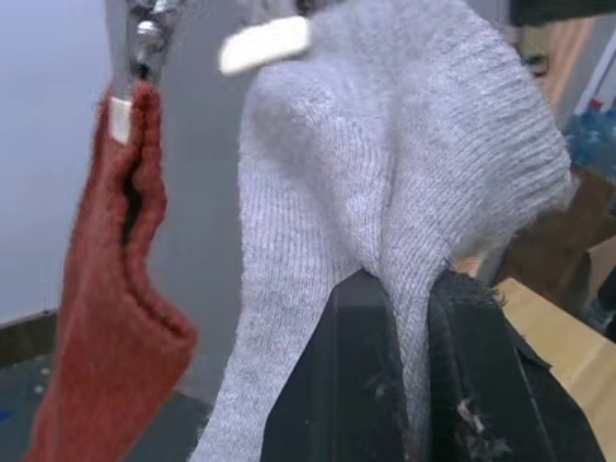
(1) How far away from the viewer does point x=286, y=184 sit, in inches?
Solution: About 4.5 inches from the camera.
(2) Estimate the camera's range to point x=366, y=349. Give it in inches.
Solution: About 2.8 inches.
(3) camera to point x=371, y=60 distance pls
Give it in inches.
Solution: 4.7 inches.
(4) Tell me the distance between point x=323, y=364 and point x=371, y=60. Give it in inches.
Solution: Around 2.8 inches.
